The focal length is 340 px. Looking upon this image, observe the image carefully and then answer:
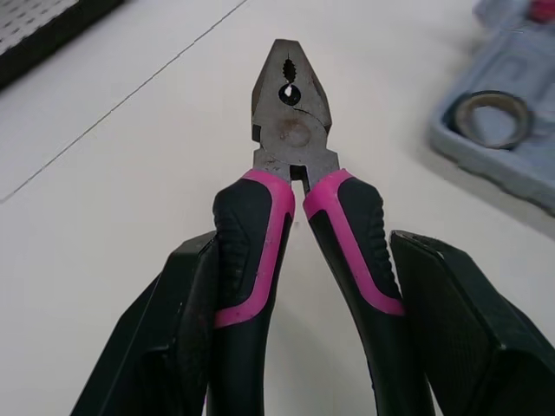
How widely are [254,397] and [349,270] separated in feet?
0.112

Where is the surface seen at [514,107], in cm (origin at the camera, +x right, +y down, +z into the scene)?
(13.4, -5.8, 19.3)

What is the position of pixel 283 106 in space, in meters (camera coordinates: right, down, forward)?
(0.001, -0.036, 0.121)

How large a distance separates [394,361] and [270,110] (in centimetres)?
8.6

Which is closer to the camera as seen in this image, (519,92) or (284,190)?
(284,190)

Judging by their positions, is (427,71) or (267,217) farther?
(427,71)

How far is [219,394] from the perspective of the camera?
0.232ft

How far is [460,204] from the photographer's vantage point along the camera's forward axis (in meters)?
0.185

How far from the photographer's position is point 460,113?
0.646ft

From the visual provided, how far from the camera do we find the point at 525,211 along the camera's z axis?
17.9cm

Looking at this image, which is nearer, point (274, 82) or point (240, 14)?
point (274, 82)

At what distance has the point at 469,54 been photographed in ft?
0.755

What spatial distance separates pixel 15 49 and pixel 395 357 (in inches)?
14.08

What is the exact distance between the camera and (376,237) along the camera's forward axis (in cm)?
8.8

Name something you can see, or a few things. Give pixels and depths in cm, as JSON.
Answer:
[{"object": "pliers", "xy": [290, 165], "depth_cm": 10.8}]

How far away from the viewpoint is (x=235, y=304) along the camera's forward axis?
79mm

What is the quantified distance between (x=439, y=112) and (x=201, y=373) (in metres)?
0.191

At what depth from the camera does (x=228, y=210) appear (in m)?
0.091
